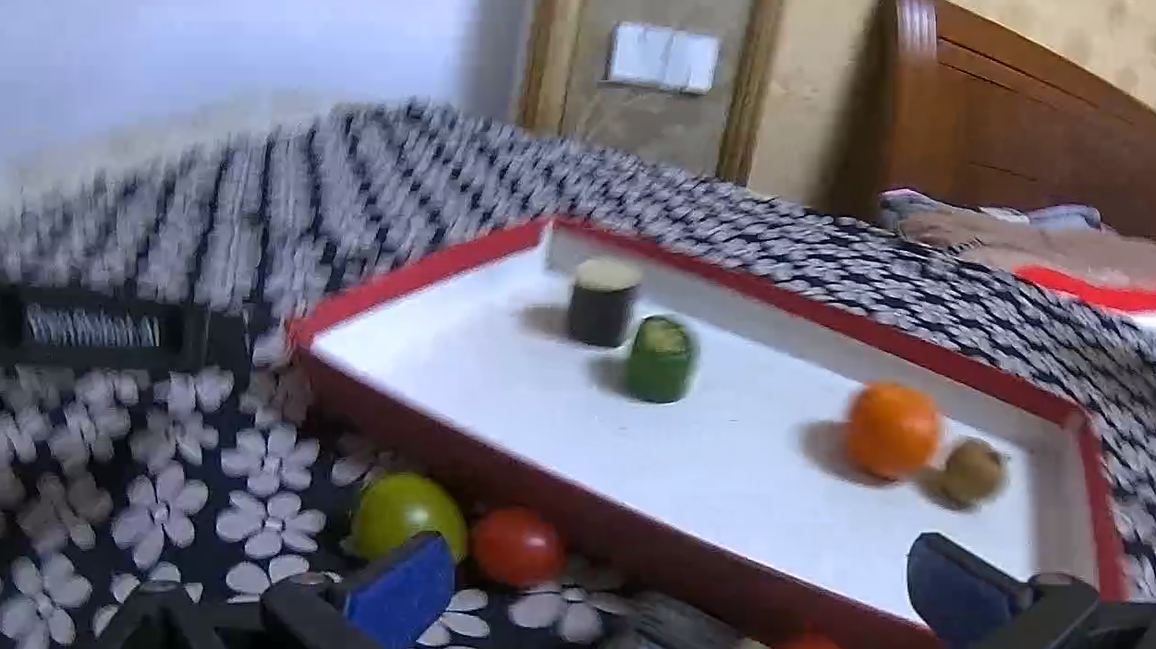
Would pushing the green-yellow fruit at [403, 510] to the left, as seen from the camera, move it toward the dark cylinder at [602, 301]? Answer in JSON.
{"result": "no"}

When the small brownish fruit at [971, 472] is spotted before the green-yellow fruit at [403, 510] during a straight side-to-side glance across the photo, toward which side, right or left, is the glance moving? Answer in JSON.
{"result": "left"}

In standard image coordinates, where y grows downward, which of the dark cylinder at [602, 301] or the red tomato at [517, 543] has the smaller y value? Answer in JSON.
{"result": "the dark cylinder"}

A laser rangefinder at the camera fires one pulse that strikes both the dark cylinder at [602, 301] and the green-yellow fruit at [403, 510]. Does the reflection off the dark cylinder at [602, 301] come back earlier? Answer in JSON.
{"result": "no"}

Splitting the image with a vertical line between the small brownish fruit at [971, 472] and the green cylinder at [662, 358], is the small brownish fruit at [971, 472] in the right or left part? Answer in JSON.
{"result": "right"}

